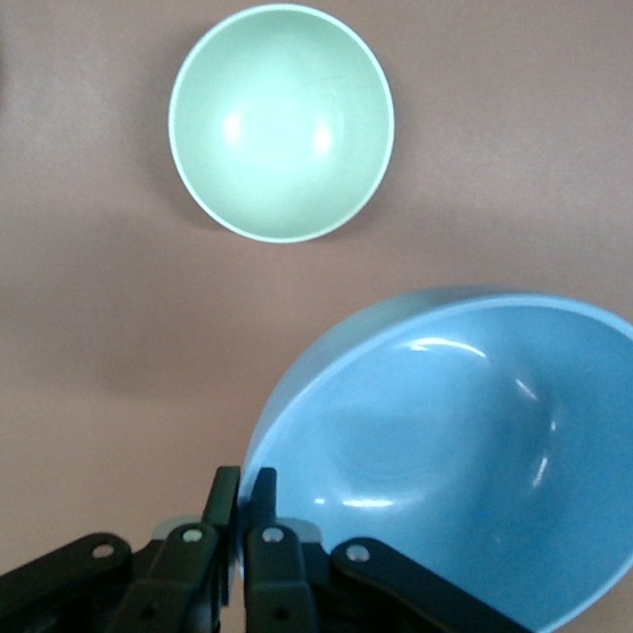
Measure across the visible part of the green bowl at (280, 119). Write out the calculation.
True size ≈ 13.5 cm
Edge pixels: (169, 123), (393, 123)
Size in pixels = 393 − 169 = 224 px
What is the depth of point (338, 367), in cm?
12.5
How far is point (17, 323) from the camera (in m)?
0.38
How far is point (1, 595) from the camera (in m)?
0.10
